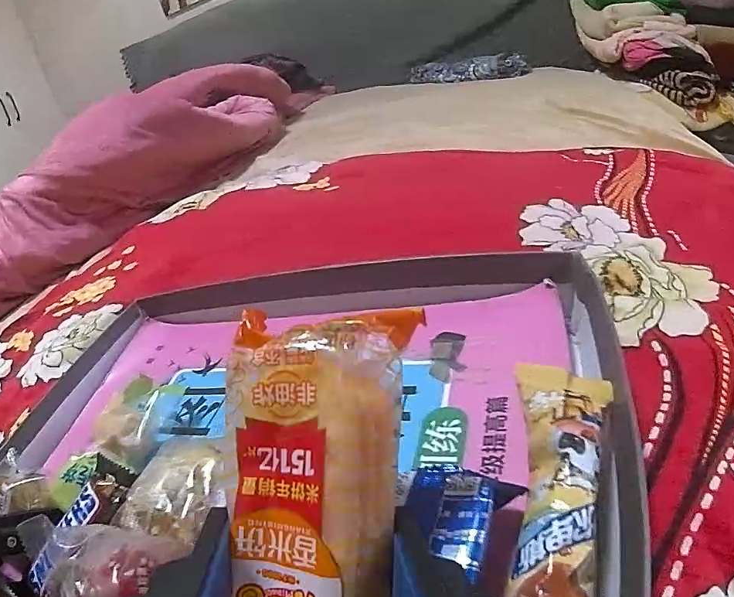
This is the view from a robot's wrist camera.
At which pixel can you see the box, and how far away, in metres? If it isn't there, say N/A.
(604, 338), 0.183 meters
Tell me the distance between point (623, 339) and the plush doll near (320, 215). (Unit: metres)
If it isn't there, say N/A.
N/A
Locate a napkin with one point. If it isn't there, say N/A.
N/A
